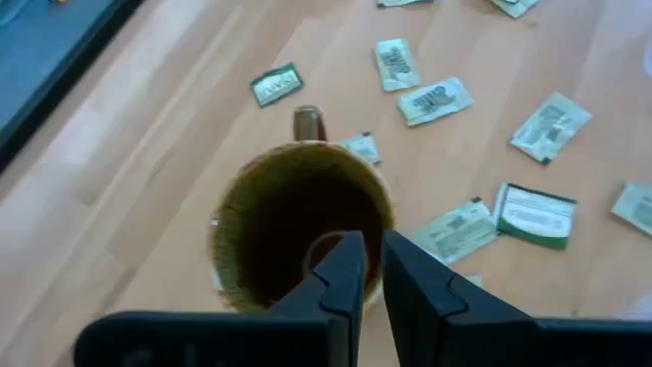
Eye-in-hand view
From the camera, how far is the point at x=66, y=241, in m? It's 0.334 m away.
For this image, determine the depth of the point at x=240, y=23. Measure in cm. Close to 40.7 cm.
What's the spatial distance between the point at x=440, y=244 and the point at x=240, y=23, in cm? Close to 34.6 cm.
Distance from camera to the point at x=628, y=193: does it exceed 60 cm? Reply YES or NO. NO
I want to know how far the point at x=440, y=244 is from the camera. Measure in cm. About 26.1 cm.
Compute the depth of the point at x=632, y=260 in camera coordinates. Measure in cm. Depth: 23.1 cm.
